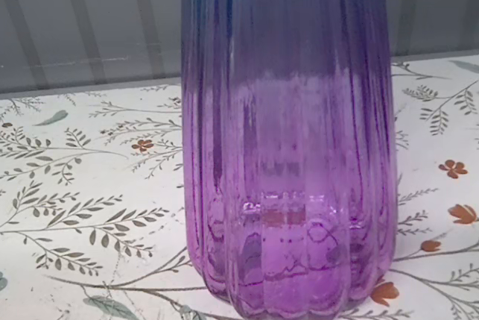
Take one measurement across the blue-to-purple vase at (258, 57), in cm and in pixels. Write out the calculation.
Real span ≈ 7.9 cm
Endpoints: (181, 58), (390, 56)
Apparent span = √((390 - 181)² + (58 - 56)²) = 209 px
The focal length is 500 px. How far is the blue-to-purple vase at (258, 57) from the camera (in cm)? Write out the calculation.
Distance = focal length · real span / apparent span = 500 · 7.9 / 209 = 18.9 cm
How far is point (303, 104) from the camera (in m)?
0.177
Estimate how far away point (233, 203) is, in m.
0.214
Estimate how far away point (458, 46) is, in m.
0.455
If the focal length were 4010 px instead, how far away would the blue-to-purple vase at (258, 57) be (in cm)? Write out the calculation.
Distance = focal length · real span / apparent span = 4010 · 7.9 / 209 = 151.6 cm
